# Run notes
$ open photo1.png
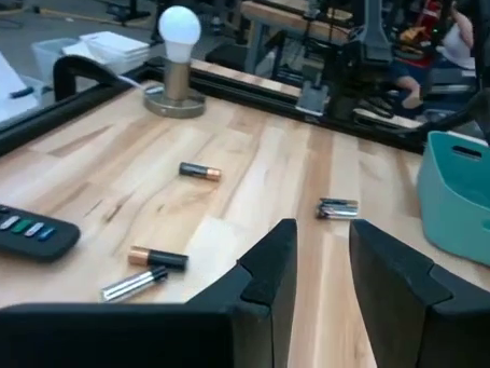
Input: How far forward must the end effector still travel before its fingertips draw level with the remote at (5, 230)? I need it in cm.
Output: About 15cm
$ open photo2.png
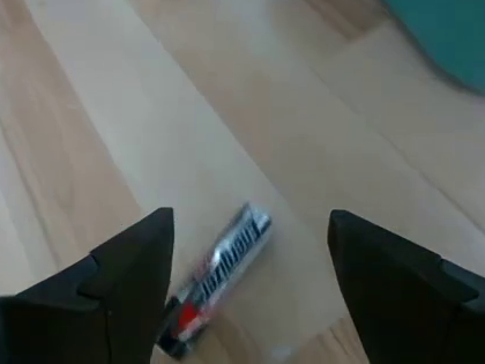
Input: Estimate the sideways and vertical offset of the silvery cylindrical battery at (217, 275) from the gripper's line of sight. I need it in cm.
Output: Left by 1cm, then down by 1cm
